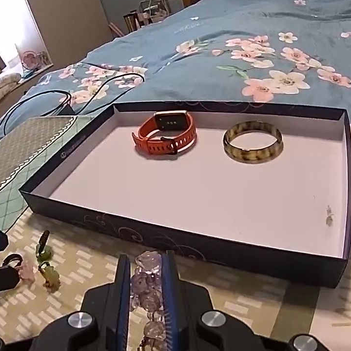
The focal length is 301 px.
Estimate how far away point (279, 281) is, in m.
0.176
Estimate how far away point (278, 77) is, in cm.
53.1
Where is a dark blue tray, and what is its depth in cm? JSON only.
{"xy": [190, 237], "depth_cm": 19.3}
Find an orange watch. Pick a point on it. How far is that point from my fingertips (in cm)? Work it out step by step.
Where the fingertips would meet: at (146, 272), depth ≈ 12.9 cm
Orange watch: at (166, 140), depth ≈ 30.8 cm
Ahead = object depth - fingertip depth = 30.8 - 12.9 = 17.9 cm
Right of the fingertips ≈ 2.3 cm
Down from the fingertips ≈ -8.8 cm
Straight-line distance = sqrt(ahead^2 + right^2 + down^2) = sqrt(17.9^2 + 2.3^2 + (-8.8)^2) = 20.1 cm
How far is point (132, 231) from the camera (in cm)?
22.6
